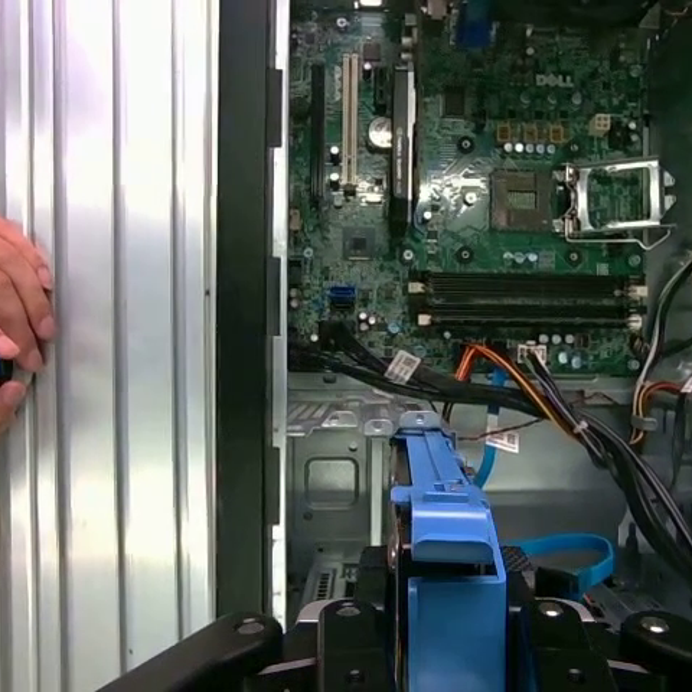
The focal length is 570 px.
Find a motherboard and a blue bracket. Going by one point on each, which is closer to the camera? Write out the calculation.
Motherboard: pixel (438, 121), depth ≈ 38.7 cm
Blue bracket: pixel (457, 609), depth ≈ 11.9 cm
Depths: 11.9 < 38.7
Closer to the camera: blue bracket
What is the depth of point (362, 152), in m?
0.379
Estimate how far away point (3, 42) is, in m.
0.388
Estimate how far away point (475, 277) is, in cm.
38.3
